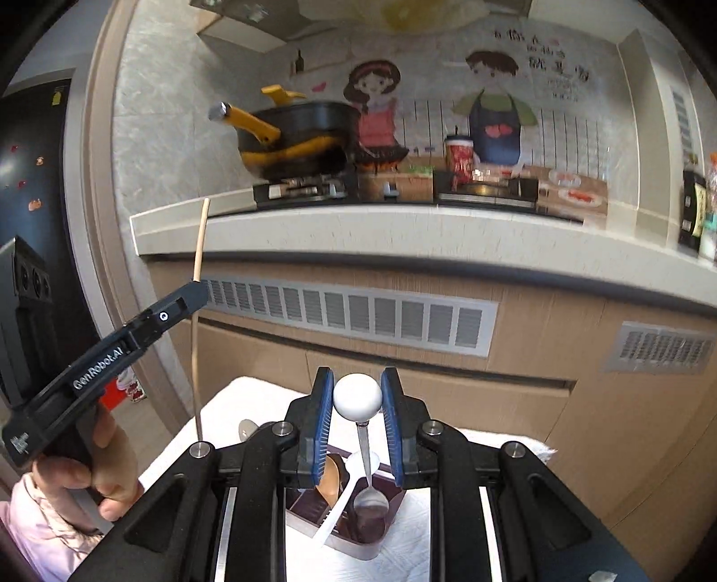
Assess if pixel (408, 280) is at a larger distance from the camera than pixel (469, 157). Write 1 for yes and 0 for no. 0
I'm trying to tell which is farther from the camera, pixel (394, 317) or pixel (121, 323). pixel (121, 323)
Looking at this photo, what's the depth of pixel (535, 391) (cm)? 33.1 cm
Work out how far pixel (140, 246) is from the camera's viewpoint. In cm, please. 52.7 cm
Checking: how far is pixel (277, 355) from my camera right now (cm)? 50.2 cm
Estimate how far pixel (140, 246) lies from pixel (277, 355) in the physical scene. In cm, please. 46.4 cm
